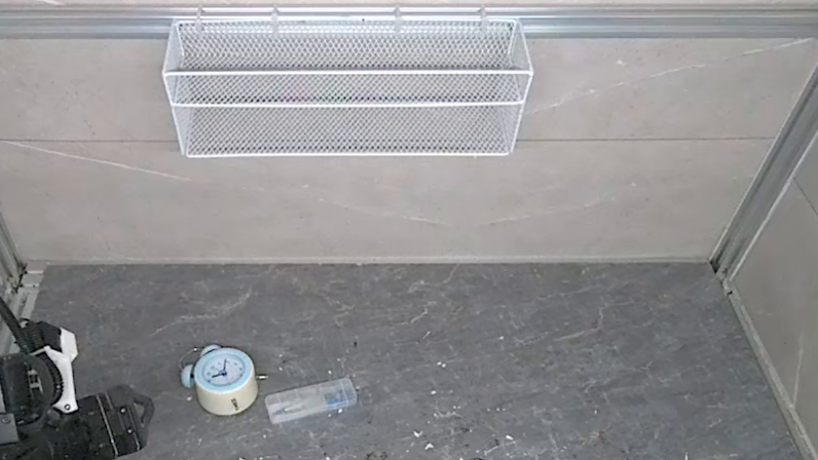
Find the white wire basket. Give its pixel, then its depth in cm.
(220, 106), 101.2 cm
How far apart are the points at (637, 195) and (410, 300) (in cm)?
39.0
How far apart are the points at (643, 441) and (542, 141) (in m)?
0.45
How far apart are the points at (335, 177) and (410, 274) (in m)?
0.20
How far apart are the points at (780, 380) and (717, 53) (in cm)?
50.3
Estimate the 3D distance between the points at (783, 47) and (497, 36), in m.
0.39
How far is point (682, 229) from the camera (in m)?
1.23
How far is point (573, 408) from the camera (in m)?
1.06
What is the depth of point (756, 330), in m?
1.21
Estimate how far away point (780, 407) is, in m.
1.12
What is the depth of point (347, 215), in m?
1.20
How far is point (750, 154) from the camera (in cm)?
110.7
